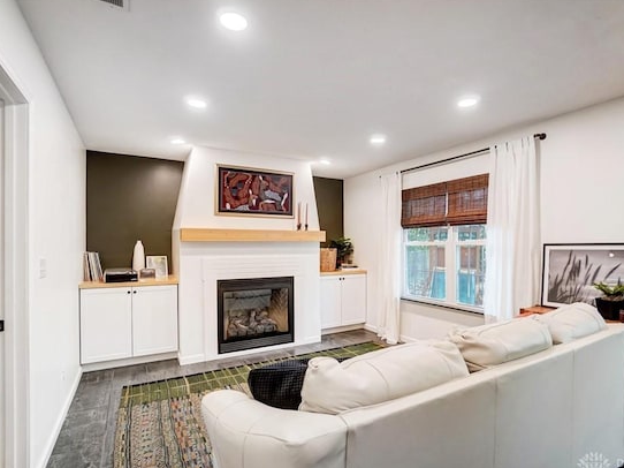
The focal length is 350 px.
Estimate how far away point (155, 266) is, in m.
4.402
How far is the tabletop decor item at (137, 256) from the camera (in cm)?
421.9
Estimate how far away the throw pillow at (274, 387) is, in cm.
127.6
